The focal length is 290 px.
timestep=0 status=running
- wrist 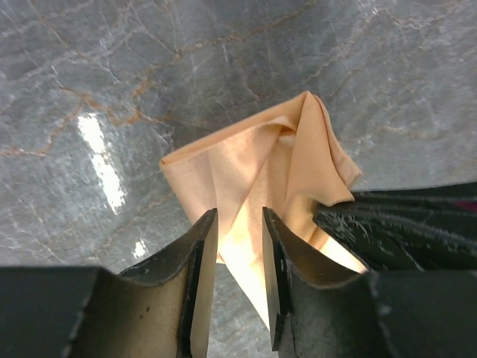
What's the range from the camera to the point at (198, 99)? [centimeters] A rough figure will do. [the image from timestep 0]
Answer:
16 cm
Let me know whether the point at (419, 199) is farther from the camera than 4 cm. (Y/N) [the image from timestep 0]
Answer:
Y
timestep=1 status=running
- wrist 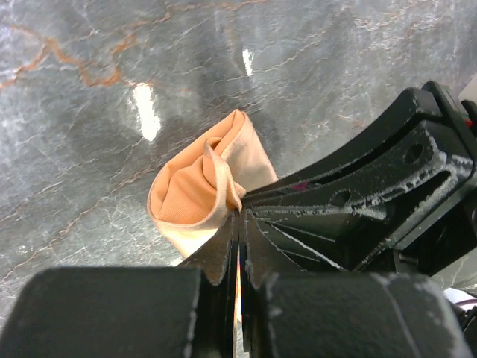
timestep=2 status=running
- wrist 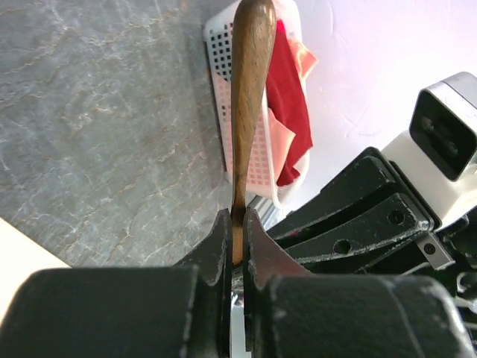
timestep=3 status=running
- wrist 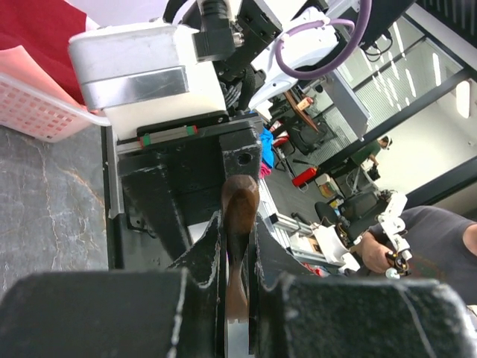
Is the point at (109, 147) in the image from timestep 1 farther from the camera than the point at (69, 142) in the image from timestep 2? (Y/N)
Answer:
N
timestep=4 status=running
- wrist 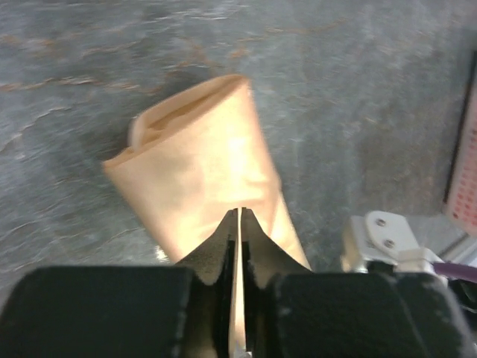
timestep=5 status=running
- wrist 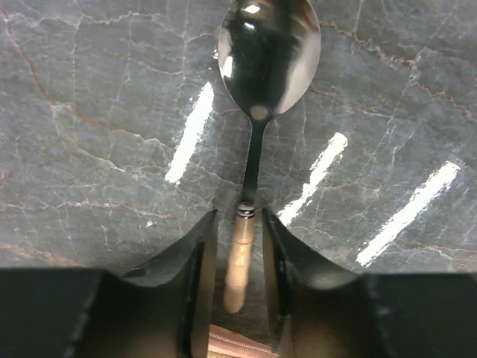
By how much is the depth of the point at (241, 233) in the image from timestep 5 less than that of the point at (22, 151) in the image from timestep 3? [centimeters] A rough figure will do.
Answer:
24 cm
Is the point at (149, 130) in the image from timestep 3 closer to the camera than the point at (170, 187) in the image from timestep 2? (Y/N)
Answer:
Y
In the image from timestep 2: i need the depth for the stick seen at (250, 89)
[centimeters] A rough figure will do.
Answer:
11 cm
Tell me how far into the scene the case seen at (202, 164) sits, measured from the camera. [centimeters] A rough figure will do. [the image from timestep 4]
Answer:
16 cm
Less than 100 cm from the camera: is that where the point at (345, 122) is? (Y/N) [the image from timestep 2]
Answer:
Y
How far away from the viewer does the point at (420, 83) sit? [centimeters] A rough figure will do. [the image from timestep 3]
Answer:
369 cm
